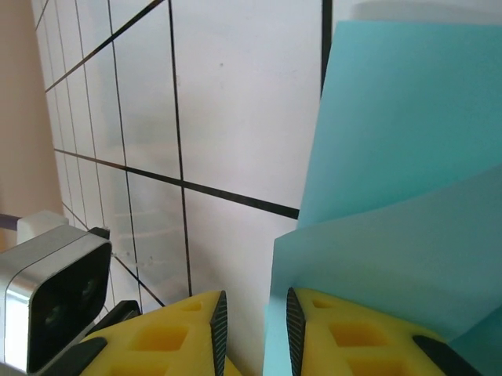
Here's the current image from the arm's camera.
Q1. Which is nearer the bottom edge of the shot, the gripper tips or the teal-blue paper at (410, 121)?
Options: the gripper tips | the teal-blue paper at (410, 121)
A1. the gripper tips

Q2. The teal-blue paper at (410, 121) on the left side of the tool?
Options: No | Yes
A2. No

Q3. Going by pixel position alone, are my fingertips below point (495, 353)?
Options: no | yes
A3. no

